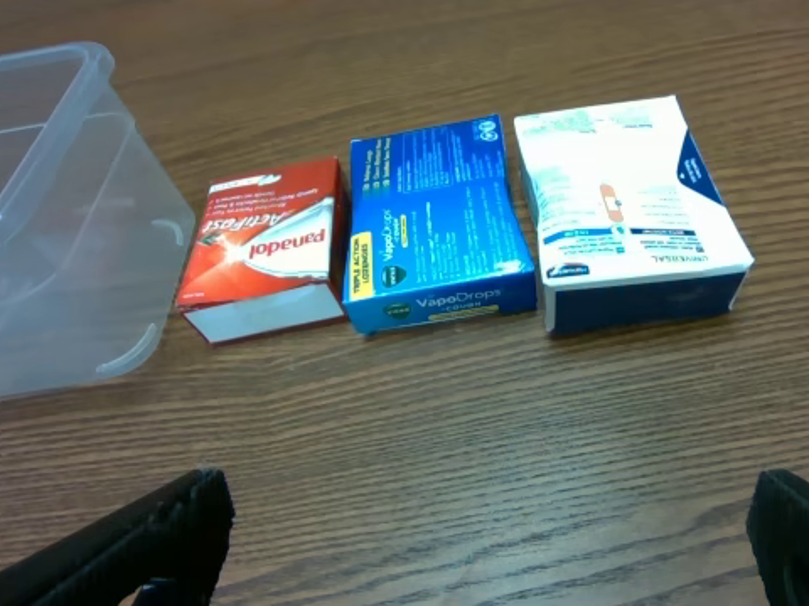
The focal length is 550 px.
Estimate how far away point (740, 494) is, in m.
0.19
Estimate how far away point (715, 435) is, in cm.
20.2
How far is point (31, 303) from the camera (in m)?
0.21
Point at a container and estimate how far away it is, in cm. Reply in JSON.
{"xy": [69, 212], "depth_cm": 21.8}
